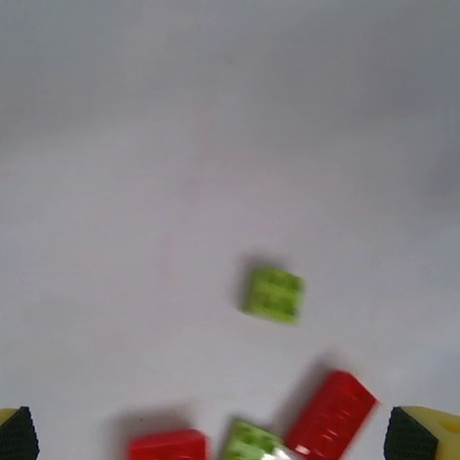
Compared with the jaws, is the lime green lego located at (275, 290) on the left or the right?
Right!
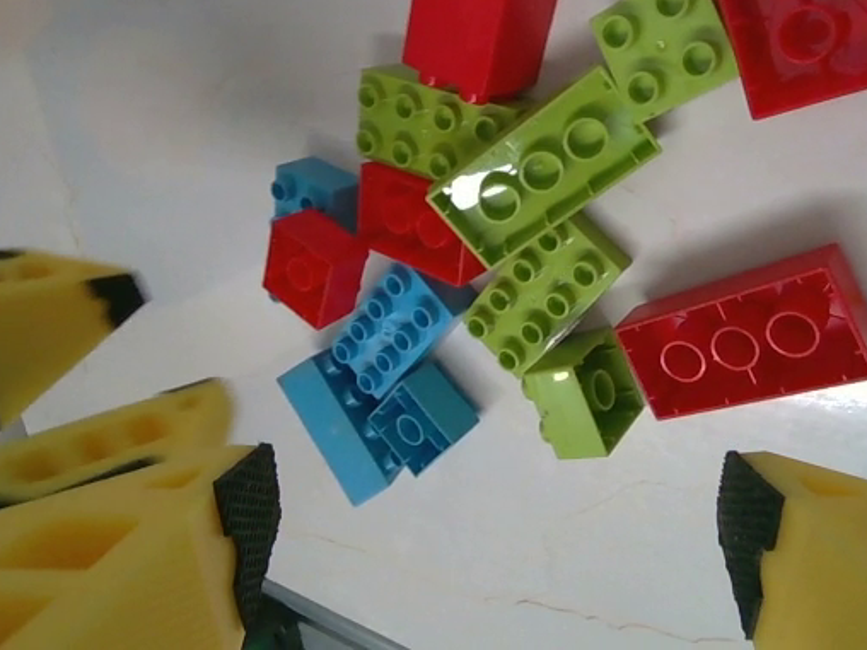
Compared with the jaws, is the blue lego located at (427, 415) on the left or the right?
Left!
